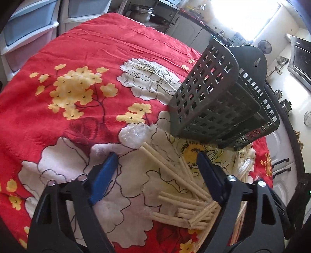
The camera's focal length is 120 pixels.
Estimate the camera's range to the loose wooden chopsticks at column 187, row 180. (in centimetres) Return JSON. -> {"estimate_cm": 13.2}
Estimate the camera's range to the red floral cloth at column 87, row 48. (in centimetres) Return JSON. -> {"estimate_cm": 16.7}
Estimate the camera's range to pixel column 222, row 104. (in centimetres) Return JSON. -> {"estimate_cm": 10.1}
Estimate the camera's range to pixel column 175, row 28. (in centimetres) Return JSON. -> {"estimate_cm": 136.2}
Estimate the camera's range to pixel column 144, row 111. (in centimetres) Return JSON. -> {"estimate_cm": 15.7}
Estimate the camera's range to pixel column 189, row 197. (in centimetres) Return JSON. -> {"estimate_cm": 12.2}
